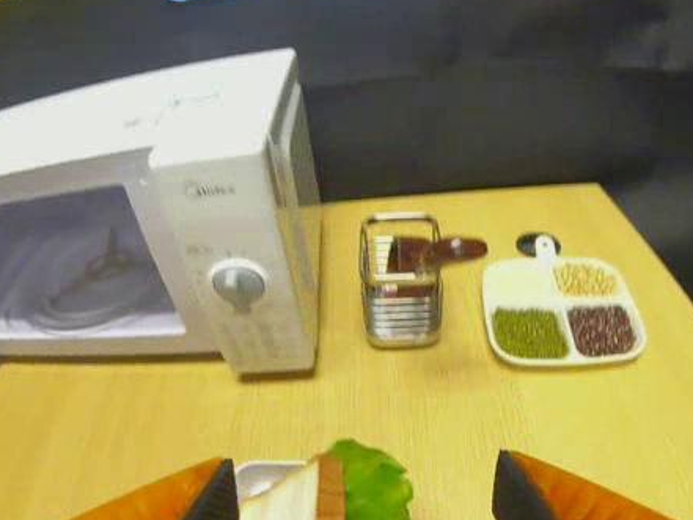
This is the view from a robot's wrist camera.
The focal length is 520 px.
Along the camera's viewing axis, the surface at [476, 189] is 71.2 cm out.
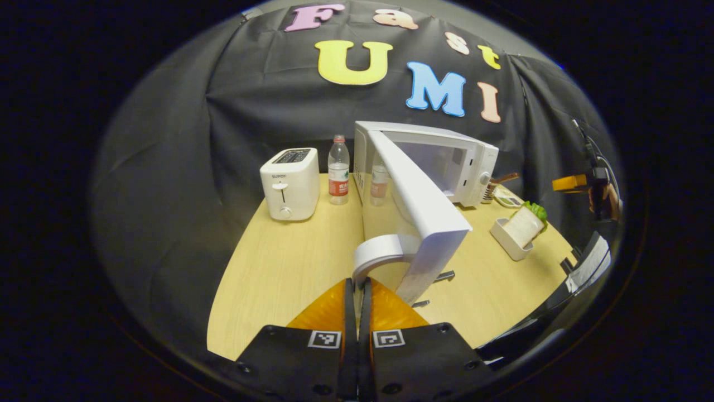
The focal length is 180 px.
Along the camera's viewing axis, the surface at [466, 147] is 44.6 cm out.
